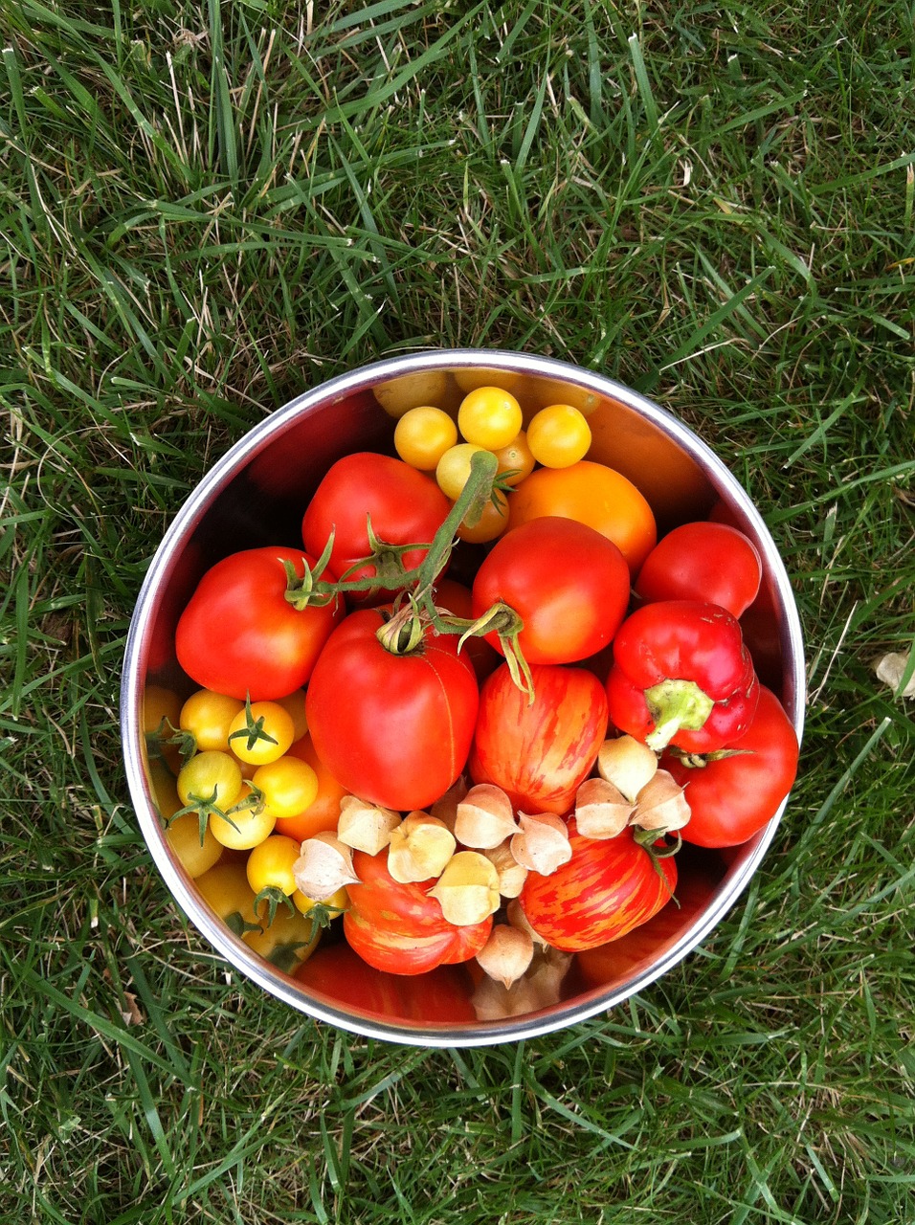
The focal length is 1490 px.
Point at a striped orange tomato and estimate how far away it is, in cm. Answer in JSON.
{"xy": [598, 892], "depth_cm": 54.1}
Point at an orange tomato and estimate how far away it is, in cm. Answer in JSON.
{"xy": [590, 505], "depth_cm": 56.6}
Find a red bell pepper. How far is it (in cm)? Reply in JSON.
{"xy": [682, 677], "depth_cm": 52.0}
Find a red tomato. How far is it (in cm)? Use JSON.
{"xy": [390, 714], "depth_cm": 51.4}
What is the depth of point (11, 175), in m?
0.636
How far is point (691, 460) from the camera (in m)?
0.570
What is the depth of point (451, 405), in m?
0.587
